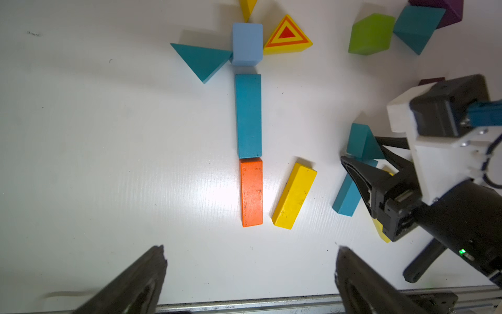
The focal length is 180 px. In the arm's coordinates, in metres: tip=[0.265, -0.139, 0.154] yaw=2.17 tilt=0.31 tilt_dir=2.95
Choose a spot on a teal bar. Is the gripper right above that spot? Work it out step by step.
Teal bar: pixel (248, 115)
Spot straight below the gripper: (226, 169)
Error right in the image ≈ 0.027 m
Error up in the image ≈ 0.065 m
Image right, in the arm's axes = (cos(yaw), sin(yaw)) = (cos(2.17), sin(2.17)) = (-0.564, 0.826)
Image up, in the arm's axes = (-sin(yaw), cos(yaw)) = (-0.826, -0.564)
Move = error right * image right + error up * image up = 0.027 * (-0.564, 0.826) + 0.065 * (-0.826, -0.564) = (-0.069, -0.014) m
Target = tip + move = (0.265, -0.139) + (-0.069, -0.014) = (0.196, -0.153) m
Distance to move = sqrt((-0.069)^2 + (-0.014)^2) = 0.070 m
Lined up (within 0.02 m)? 0.070 >= 0.02, so no
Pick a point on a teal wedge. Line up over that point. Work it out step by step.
Teal wedge: pixel (202, 59)
Spot straight below the gripper: (226, 169)
Error right in the image ≈ -0.021 m
Error up in the image ≈ 0.115 m
Image right, in the arm's axes = (cos(yaw), sin(yaw)) = (cos(2.17), sin(2.17)) = (-0.564, 0.826)
Image up, in the arm's axes = (-sin(yaw), cos(yaw)) = (-0.826, -0.564)
Move = error right * image right + error up * image up = -0.021 * (-0.564, 0.826) + 0.115 * (-0.826, -0.564) = (-0.083, -0.082) m
Target = tip + move = (0.265, -0.139) + (-0.083, -0.082) = (0.182, -0.221) m
Distance to move = sqrt((-0.083)^2 + (-0.082)^2) = 0.117 m
Lined up before the move (within 0.02 m)? 0.117 >= 0.02, so no
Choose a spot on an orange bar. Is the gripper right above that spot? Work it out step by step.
Orange bar: pixel (251, 191)
Spot straight below the gripper: (226, 169)
Error right in the image ≈ 0.031 m
Error up in the image ≈ -0.027 m
Image right, in the arm's axes = (cos(yaw), sin(yaw)) = (cos(2.17), sin(2.17)) = (-0.564, 0.826)
Image up, in the arm's axes = (-sin(yaw), cos(yaw)) = (-0.826, -0.564)
Move = error right * image right + error up * image up = 0.031 * (-0.564, 0.826) + (-0.027) * (-0.826, -0.564) = (0.005, 0.041) m
Target = tip + move = (0.265, -0.139) + (0.005, 0.041) = (0.270, -0.098) m
Distance to move = sqrt(0.005^2 + 0.041^2) = 0.041 m
Lined up (within 0.02 m)? 0.041 >= 0.02, so no
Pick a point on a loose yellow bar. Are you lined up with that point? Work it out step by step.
Loose yellow bar: pixel (295, 195)
Spot straight below the gripper: (226, 169)
Error right in the image ≈ 0.093 m
Error up in the image ≈ -0.039 m
Image right, in the arm's axes = (cos(yaw), sin(yaw)) = (cos(2.17), sin(2.17)) = (-0.564, 0.826)
Image up, in the arm's axes = (-sin(yaw), cos(yaw)) = (-0.826, -0.564)
Move = error right * image right + error up * image up = 0.093 * (-0.564, 0.826) + (-0.039) * (-0.826, -0.564) = (-0.020, 0.099) m
Target = tip + move = (0.265, -0.139) + (-0.020, 0.099) = (0.245, -0.040) m
Distance to move = sqrt((-0.020)^2 + 0.099^2) = 0.101 m
Lined up (within 0.02 m)? 0.101 >= 0.02, so no
